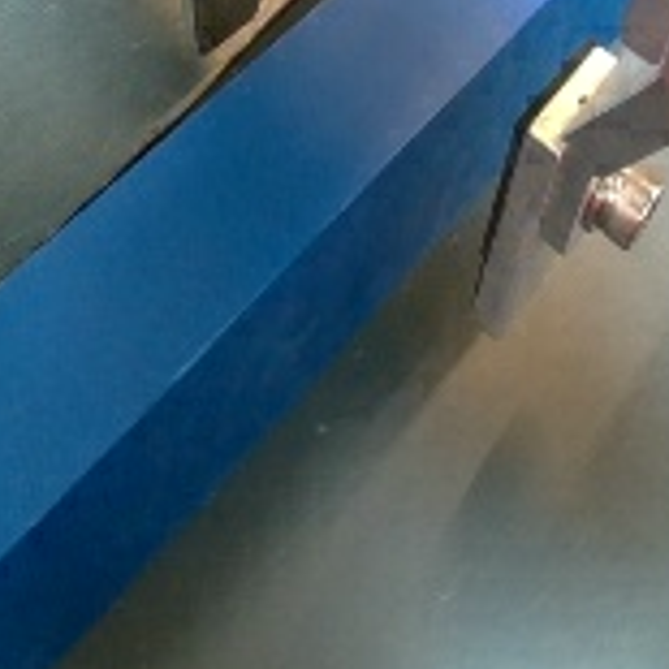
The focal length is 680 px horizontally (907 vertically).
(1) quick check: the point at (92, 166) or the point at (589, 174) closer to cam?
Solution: The point at (589, 174).
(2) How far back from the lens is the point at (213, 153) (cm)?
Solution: 13.6 centimeters.
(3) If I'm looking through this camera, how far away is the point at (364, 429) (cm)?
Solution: 15.2 centimeters.
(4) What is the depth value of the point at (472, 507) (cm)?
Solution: 14.4 centimeters.
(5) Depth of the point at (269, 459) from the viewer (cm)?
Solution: 15.0 centimeters.
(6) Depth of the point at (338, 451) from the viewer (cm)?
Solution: 15.0 centimeters.
